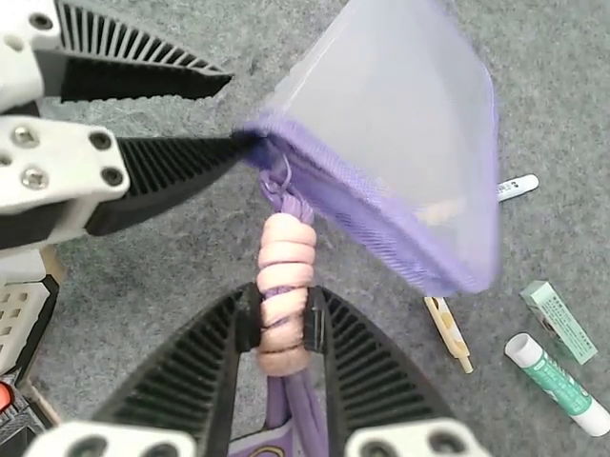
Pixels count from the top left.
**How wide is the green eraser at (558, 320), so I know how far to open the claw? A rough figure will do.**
2 centimetres wide.

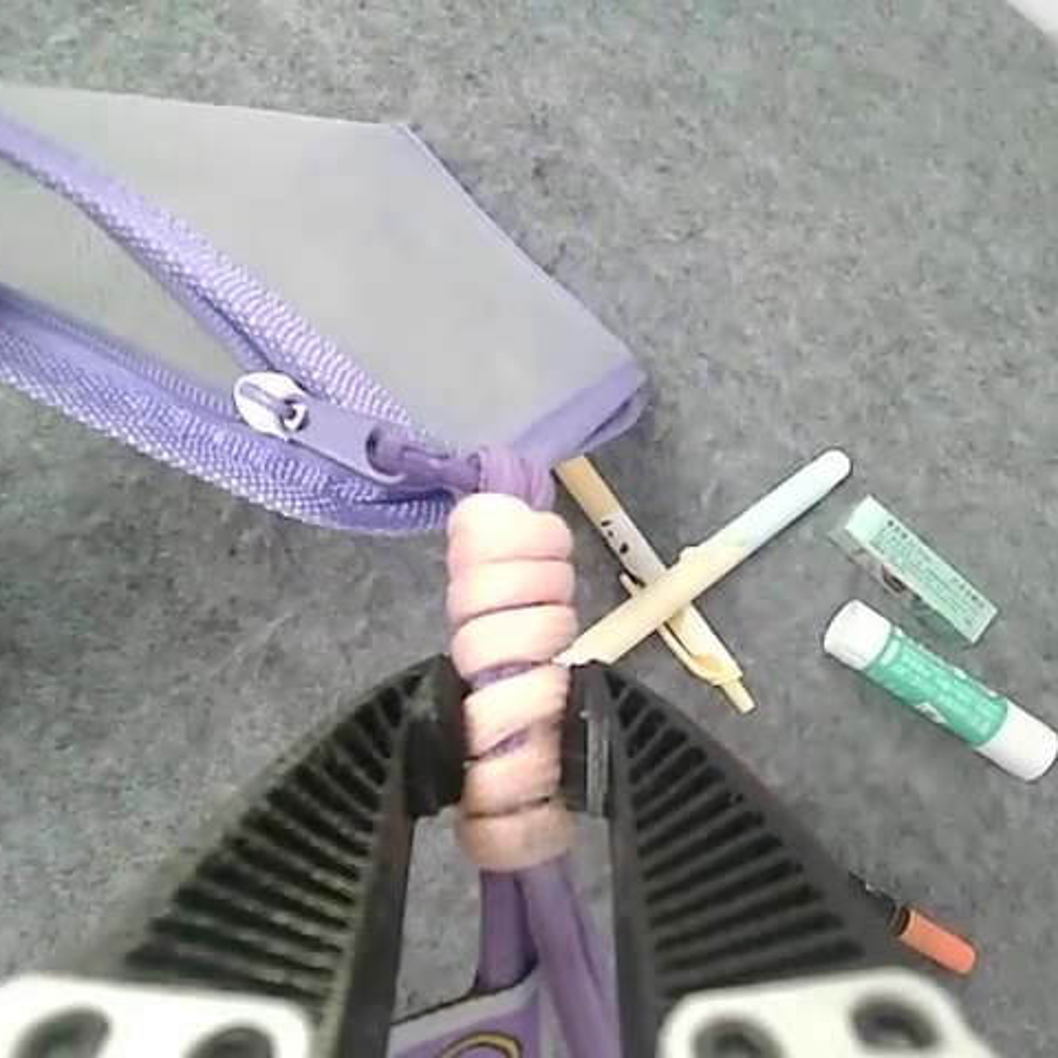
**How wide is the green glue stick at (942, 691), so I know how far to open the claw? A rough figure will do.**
2 centimetres wide.

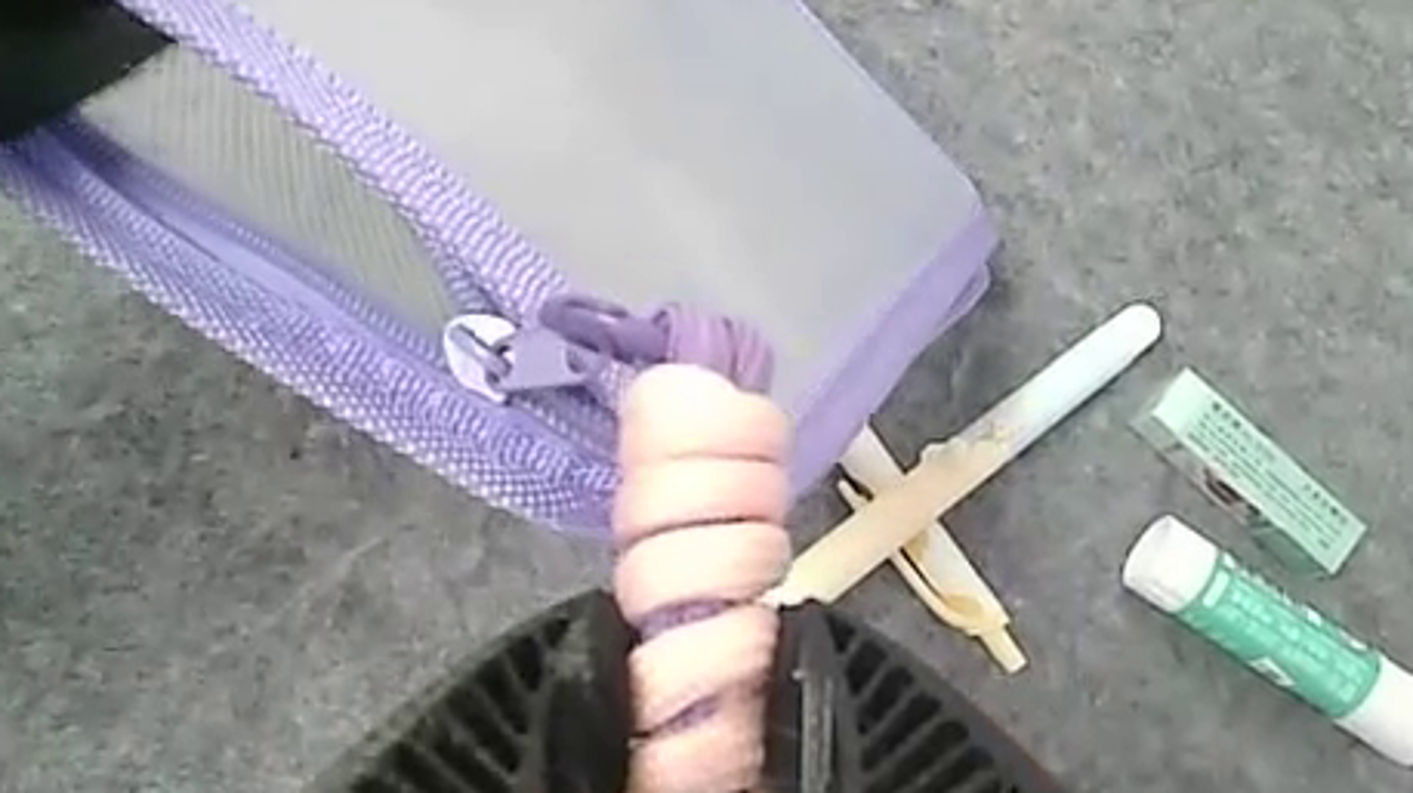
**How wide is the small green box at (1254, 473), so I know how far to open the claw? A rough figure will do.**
2 centimetres wide.

